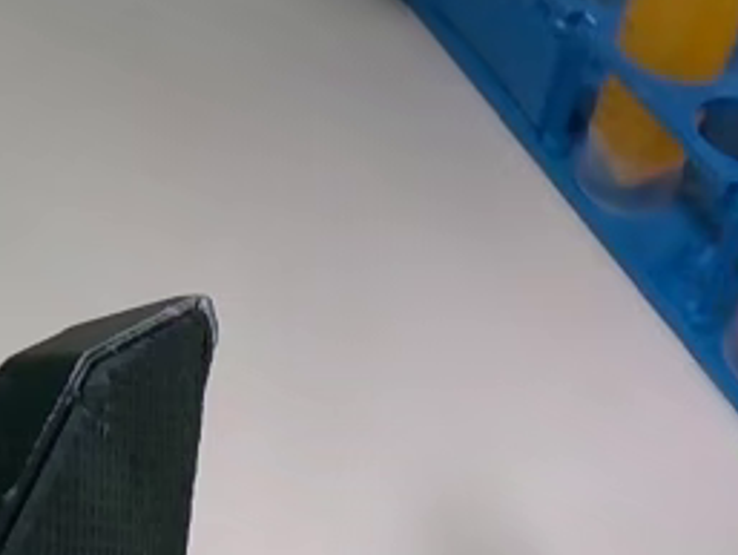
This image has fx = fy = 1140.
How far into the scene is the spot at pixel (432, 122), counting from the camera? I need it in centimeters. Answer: The spot at pixel (432, 122) sits about 31.3 centimetres away.
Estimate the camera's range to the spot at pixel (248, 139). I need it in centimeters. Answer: Its depth is about 29.4 centimetres.
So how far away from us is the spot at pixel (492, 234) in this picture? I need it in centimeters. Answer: About 28.2 centimetres from the camera.
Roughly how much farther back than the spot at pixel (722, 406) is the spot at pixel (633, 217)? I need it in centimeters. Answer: I'd say 3.9 centimetres.
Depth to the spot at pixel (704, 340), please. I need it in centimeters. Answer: The depth is 25.7 centimetres.
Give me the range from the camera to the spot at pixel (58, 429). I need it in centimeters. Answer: Roughly 7.5 centimetres from the viewpoint.
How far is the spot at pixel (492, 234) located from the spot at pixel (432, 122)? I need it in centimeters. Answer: ~4.6 centimetres
